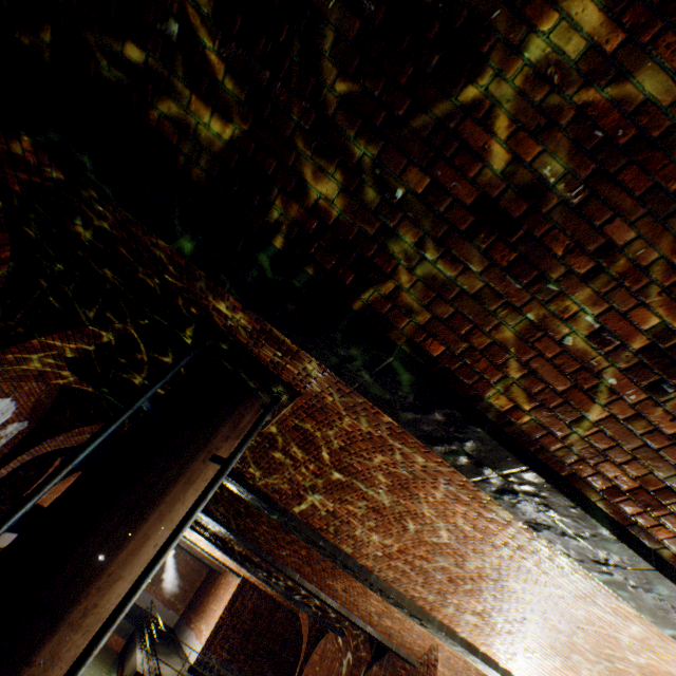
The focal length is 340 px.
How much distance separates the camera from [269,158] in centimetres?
202

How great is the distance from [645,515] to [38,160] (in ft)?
18.3

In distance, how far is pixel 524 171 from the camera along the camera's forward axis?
5.40ft

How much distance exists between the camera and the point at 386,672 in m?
12.7

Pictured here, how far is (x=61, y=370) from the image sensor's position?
614 cm

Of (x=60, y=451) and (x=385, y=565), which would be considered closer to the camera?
(x=385, y=565)

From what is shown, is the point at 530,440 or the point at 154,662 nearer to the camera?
the point at 530,440

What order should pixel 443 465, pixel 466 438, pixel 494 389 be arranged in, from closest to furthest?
pixel 494 389 → pixel 466 438 → pixel 443 465

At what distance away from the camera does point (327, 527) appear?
611 centimetres

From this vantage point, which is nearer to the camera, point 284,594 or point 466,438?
point 466,438

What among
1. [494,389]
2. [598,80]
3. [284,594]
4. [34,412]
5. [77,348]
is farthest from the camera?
[284,594]

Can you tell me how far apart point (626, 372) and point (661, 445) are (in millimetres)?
615

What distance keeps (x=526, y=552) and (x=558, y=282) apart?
3.54m

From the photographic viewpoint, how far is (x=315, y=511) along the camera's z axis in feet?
19.6

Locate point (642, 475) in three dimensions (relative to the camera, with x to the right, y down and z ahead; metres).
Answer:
(2.06, 0.93, 2.29)

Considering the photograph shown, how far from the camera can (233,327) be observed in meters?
3.56

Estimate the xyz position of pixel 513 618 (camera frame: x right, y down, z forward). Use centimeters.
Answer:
(291, 464, 560)

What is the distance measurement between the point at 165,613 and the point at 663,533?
99.4 ft

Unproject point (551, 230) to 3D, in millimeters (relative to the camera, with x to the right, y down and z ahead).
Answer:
(1099, -551, 1736)

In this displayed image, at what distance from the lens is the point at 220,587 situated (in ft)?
64.5

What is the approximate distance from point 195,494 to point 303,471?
7.47ft

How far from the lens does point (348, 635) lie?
1392 centimetres

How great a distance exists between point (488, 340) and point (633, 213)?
93 cm
